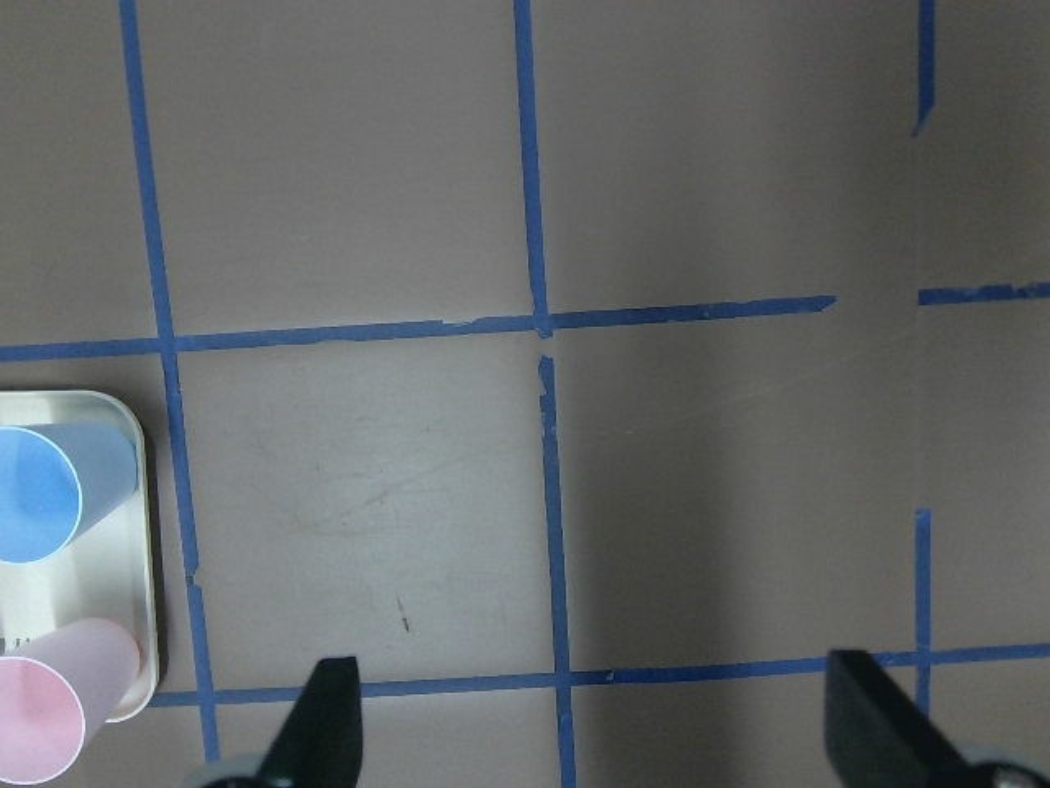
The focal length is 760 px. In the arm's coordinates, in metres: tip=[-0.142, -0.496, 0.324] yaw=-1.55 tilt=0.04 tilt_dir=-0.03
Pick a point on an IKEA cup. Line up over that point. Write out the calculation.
IKEA cup: pixel (59, 508)
Spot straight below the gripper: (552, 446)
Offset right in the image ≈ -0.309 m
Offset up in the image ≈ -0.029 m
Image right, in the arm's axes = (cos(yaw), sin(yaw)) = (cos(-1.55), sin(-1.55)) = (0.021, -1.000)
Image up, in the arm's axes = (-sin(yaw), cos(yaw)) = (1.000, 0.021)
Move = offset right × image right + offset up × image up = -0.309 × (0.021, -1.000) + (-0.029) × (1.000, 0.021) = (-0.035, 0.308) m
Target = tip + move = (-0.142, -0.496) + (-0.035, 0.308) = (-0.177, -0.188) m
Length of the move = √((-0.035)² + 0.308²) = 0.310 m
Lined up before the move (within 0.02 m)? 0.310 ≥ 0.02, so no
